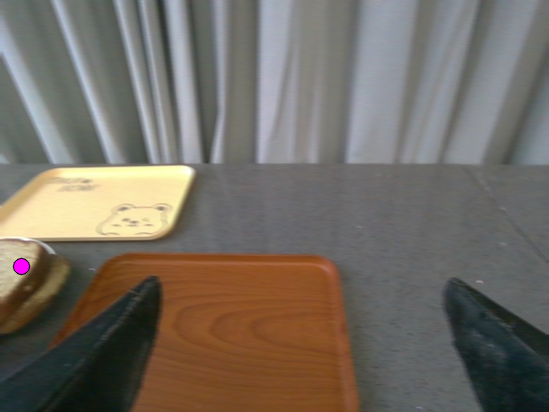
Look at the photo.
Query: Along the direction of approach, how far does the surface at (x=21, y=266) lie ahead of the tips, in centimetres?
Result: 19.7 cm
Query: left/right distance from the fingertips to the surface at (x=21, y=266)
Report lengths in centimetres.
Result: left: 27.1 cm
